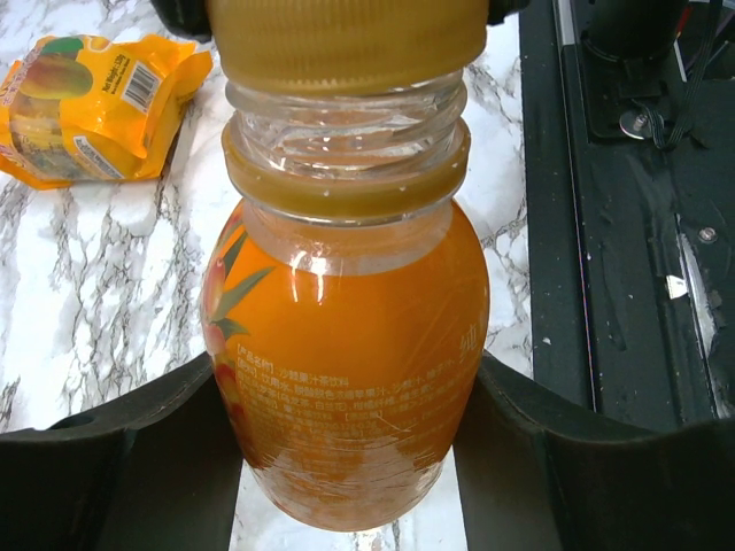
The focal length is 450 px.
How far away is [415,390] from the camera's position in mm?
79

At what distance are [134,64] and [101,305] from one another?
0.202 meters

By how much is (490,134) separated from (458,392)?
31.5cm

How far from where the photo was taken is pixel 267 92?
0.055 metres

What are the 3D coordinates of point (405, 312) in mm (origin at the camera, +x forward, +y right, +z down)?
(73, 6, 5)

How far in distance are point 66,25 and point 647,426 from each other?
709 mm

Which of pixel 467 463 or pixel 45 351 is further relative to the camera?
pixel 45 351

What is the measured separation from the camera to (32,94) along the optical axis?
35.9 centimetres

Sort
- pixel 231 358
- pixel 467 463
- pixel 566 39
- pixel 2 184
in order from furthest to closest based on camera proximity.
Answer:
pixel 2 184 → pixel 566 39 → pixel 467 463 → pixel 231 358

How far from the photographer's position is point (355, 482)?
0.097m

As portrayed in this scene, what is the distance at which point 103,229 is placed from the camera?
0.389 metres

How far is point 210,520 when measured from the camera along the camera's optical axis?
103mm

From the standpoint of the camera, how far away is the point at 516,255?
0.315 m

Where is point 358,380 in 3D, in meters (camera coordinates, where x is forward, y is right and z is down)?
(0.074, -0.002, 0.016)

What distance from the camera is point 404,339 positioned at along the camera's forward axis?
0.074 metres

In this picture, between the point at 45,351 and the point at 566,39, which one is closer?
the point at 45,351

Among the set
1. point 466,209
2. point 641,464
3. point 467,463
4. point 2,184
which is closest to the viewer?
point 641,464

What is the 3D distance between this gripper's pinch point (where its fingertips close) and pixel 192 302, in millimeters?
233

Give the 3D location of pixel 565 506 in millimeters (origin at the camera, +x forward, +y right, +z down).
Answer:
(59, 26, 30)

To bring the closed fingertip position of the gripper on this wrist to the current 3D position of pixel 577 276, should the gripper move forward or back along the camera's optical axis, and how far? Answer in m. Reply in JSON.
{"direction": "forward", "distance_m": 0.159}

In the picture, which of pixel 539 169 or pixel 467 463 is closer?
pixel 467 463

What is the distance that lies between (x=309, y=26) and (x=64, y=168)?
419 millimetres

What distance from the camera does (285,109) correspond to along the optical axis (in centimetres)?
5.6

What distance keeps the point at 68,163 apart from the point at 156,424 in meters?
0.383

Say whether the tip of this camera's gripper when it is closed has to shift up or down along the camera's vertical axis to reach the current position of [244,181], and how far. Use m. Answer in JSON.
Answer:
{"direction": "up", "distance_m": 0.033}

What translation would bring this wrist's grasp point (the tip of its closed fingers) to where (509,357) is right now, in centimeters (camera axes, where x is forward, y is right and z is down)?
(13.8, 9.5, 3.0)
